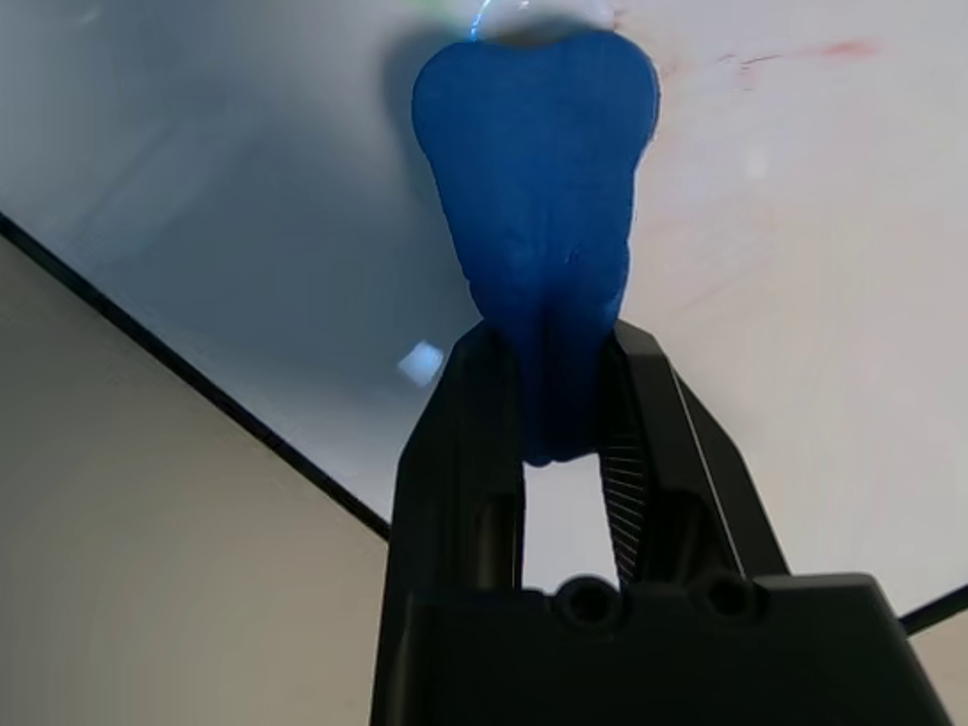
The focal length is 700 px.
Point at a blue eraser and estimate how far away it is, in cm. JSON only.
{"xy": [534, 134], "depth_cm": 11.2}
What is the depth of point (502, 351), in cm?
11.3
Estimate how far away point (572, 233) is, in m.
0.12
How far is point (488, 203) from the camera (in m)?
0.11
